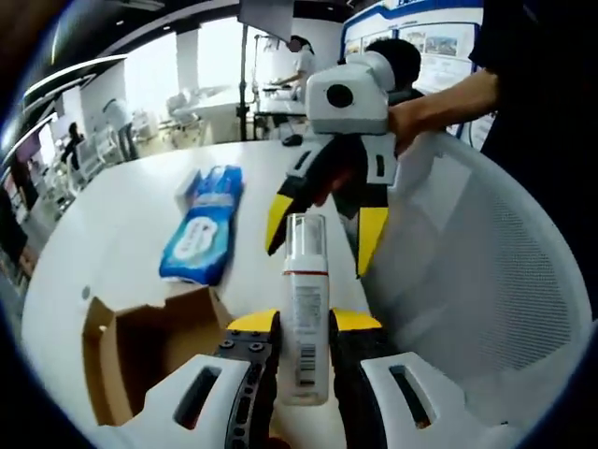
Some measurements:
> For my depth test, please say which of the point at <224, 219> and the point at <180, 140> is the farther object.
the point at <180, 140>
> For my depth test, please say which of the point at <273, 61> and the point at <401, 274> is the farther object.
the point at <273, 61>
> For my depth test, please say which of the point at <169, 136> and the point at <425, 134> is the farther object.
the point at <169, 136>
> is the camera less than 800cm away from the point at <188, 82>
yes
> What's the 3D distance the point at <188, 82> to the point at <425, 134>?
509cm
